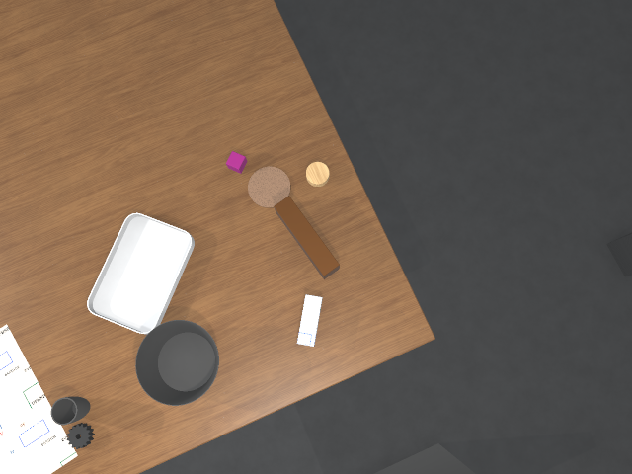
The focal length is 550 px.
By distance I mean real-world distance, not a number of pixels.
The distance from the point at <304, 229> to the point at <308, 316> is 6.6 inches.
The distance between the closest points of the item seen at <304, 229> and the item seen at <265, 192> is 0.4 inches.
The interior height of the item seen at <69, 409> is 2.7 inches.
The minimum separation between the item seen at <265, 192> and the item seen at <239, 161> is 0.9 inches.
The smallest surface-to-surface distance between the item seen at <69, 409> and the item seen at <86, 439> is 0.3 inches.
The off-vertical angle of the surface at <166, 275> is 90 degrees.
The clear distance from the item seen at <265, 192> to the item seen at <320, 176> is 1.4 inches.
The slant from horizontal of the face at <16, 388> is 0 degrees.
